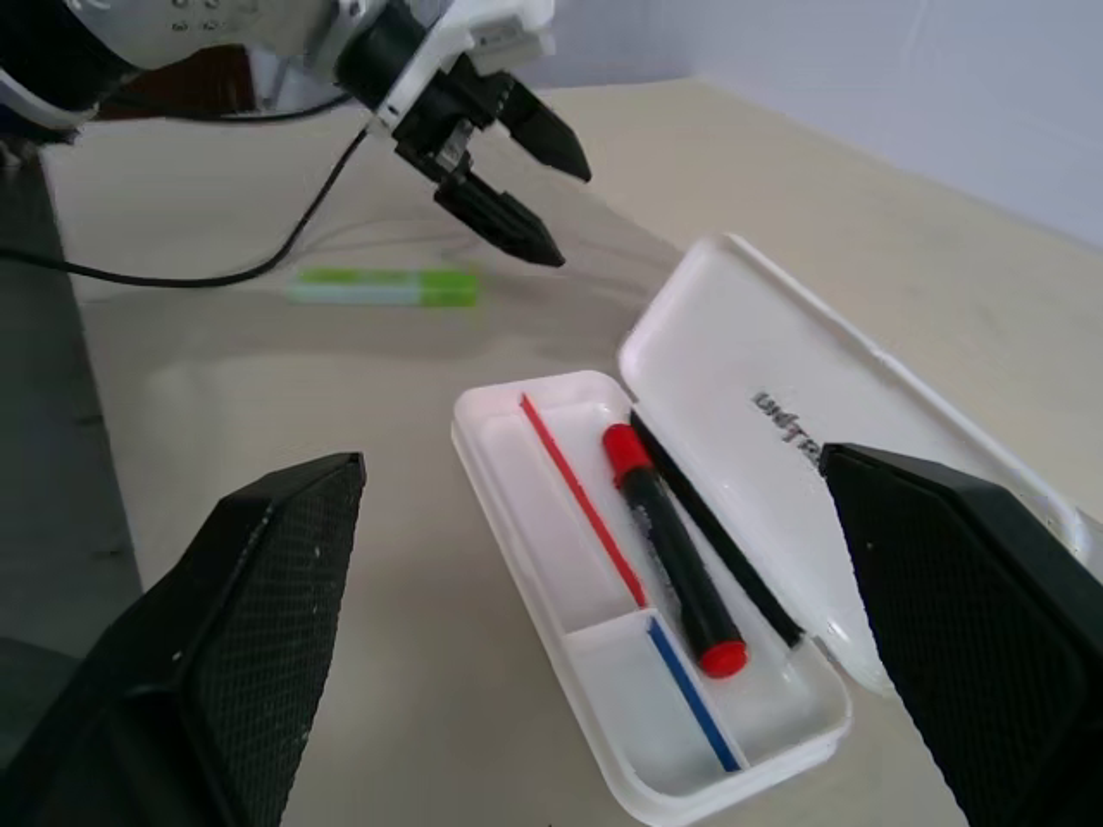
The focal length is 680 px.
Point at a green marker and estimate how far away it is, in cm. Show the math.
Location: (381, 286)
Endpoints: (290, 288), (478, 288)
Span in the image = 478 - 290 = 188 px
Real span ≈ 10.2 cm
Depth = focal length × real span / span in the image = 680 × 10.2 / 188 = 36.9 cm
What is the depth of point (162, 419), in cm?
29.0
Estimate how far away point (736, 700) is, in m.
0.22
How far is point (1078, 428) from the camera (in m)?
0.37
